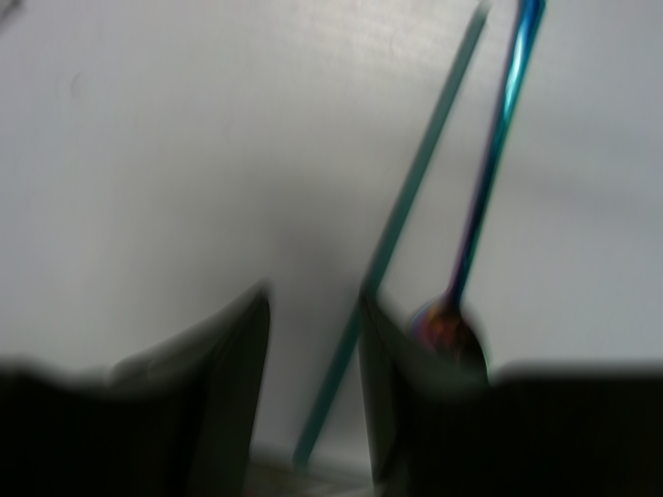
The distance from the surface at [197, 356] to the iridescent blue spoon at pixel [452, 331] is 0.102 meters.
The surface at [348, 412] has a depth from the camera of 0.175 meters.
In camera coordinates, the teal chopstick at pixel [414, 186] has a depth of 0.145 meters.
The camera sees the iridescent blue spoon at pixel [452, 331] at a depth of 0.154 meters.
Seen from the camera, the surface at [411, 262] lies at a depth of 0.154 meters.
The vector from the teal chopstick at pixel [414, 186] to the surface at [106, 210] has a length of 0.116 meters.
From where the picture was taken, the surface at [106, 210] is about 0.153 meters away.
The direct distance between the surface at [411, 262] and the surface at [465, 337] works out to 0.036 meters.
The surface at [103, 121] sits 0.143 meters from the camera.
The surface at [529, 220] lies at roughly 0.148 meters from the camera.
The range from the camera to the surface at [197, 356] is 0.085 meters.
